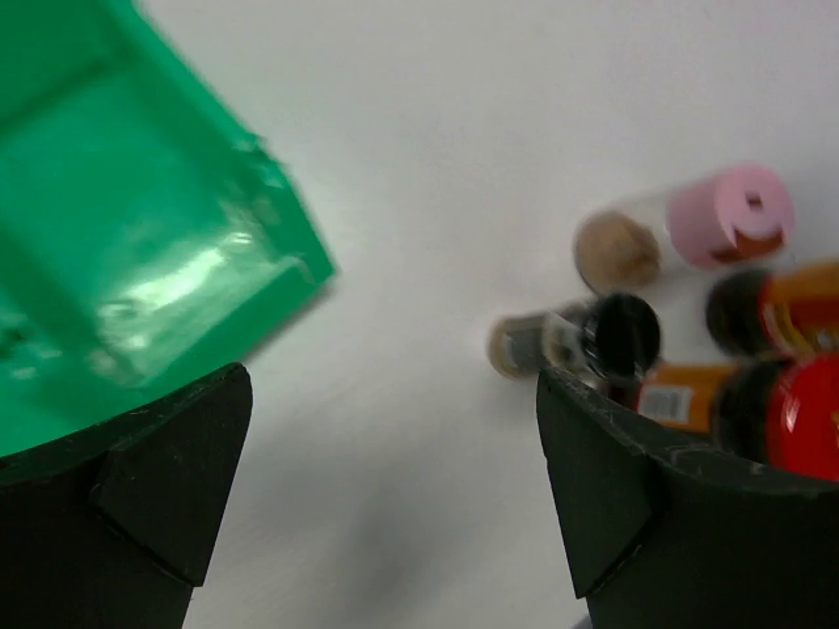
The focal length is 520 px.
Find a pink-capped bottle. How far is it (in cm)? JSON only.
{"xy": [729, 216], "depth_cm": 23.9}
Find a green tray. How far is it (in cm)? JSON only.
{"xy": [161, 245], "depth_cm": 27.1}
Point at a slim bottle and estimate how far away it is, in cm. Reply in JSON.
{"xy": [604, 337], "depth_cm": 21.9}
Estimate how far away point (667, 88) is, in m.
0.37
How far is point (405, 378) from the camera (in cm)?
30.2
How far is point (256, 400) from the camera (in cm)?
27.9
